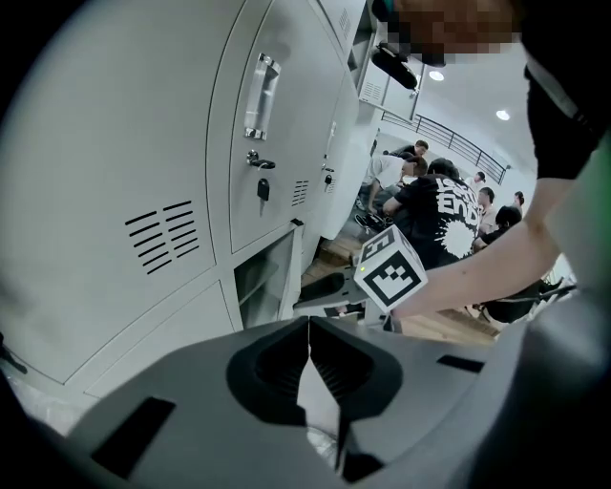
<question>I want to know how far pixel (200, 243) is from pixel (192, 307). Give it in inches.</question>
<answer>Roughly 3.9 inches</answer>
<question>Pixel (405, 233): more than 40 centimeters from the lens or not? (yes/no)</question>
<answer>Yes</answer>
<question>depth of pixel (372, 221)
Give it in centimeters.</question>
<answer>Roughly 108.6 centimeters</answer>
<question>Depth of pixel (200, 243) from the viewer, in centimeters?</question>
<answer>Roughly 15.1 centimeters</answer>
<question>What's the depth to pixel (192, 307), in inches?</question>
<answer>Roughly 6.6 inches</answer>
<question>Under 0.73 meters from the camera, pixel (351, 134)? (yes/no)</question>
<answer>Yes</answer>
